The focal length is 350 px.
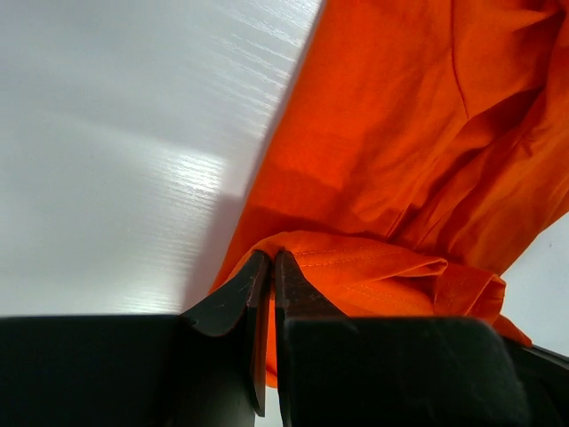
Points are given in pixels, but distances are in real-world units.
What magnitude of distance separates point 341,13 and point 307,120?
4.7 cm

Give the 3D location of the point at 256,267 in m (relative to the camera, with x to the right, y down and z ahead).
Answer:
(-0.010, 0.017, 0.118)

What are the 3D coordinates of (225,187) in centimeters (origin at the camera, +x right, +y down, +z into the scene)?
(-3.2, -1.6, 18.0)

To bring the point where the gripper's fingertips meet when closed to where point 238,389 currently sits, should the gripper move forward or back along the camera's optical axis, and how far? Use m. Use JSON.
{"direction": "back", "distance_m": 0.088}

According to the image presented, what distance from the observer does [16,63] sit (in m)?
0.130

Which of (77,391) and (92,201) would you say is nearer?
(77,391)

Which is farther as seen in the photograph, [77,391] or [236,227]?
[236,227]

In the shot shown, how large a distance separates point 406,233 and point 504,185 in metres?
0.061

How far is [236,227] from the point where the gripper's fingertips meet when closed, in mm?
49

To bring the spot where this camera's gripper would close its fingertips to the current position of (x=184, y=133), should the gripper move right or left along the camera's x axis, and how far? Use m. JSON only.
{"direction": "left", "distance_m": 0.041}

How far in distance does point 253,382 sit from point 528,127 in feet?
0.609

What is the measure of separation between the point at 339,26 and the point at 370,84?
0.029 meters

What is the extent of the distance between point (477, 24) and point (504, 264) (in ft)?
0.494

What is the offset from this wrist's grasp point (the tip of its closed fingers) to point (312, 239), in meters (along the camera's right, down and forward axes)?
(0.019, -0.006, 0.026)

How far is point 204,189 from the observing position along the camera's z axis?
0.178m

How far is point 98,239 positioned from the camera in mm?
180

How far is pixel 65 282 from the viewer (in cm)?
18.9

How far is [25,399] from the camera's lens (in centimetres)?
2.9

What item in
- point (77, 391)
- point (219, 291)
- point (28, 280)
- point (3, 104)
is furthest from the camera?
point (28, 280)

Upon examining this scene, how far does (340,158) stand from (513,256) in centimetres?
14.0

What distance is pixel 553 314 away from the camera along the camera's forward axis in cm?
34.6

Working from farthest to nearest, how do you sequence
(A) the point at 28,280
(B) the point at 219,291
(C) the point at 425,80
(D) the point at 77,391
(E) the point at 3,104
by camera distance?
(A) the point at 28,280 > (C) the point at 425,80 > (E) the point at 3,104 > (B) the point at 219,291 > (D) the point at 77,391

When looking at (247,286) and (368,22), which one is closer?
(247,286)

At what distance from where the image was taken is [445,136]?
0.576 feet

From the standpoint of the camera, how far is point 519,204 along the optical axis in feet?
0.680

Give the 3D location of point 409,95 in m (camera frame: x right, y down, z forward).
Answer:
(0.059, -0.059, 0.166)

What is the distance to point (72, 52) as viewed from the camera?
0.434 ft
